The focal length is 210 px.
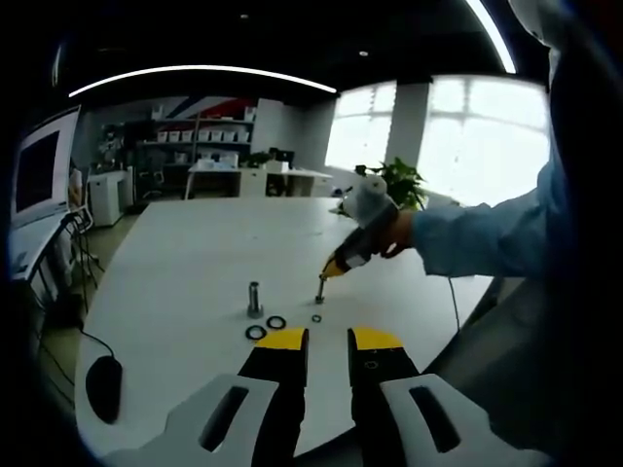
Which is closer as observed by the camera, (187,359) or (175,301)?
(187,359)

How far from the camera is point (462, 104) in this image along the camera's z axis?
1760mm

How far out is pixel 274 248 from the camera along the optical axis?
0.606 metres

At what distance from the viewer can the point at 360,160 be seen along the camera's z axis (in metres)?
3.611

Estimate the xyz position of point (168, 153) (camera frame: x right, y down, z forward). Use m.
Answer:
(-3.929, -2.123, 3.774)

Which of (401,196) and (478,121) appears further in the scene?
(478,121)

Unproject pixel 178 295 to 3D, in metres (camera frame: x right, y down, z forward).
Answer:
(-0.297, 0.117, 0.331)

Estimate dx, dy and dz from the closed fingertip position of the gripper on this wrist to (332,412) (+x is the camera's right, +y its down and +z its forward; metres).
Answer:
(0.012, 0.175, 0.073)

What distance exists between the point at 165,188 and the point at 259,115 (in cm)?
313.0

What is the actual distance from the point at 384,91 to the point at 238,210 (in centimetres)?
352.9

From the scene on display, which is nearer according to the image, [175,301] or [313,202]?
[175,301]

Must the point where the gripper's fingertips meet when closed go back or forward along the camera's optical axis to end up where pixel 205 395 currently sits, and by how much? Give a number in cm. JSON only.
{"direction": "back", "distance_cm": 7.9}

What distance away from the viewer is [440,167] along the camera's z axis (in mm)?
2234

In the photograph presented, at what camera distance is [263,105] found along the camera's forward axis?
473.8cm

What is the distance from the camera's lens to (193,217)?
0.723m

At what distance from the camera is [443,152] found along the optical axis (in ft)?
7.073

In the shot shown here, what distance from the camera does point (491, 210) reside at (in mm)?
226

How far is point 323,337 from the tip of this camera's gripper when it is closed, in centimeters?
23.5

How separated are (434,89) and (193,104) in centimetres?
554.7

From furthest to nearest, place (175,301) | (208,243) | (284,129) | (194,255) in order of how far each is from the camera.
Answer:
(284,129), (208,243), (194,255), (175,301)

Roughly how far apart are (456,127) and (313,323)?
2.742 metres

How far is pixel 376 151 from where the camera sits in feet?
10.743

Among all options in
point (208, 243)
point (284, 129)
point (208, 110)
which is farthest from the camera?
point (284, 129)

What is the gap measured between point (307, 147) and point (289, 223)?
5.005m

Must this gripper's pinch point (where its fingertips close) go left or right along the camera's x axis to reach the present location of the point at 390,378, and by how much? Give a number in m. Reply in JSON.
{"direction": "right", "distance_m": 0.027}

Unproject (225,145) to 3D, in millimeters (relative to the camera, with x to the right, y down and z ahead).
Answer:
(-2585, -2388, 4530)

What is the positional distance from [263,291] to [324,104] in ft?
17.395
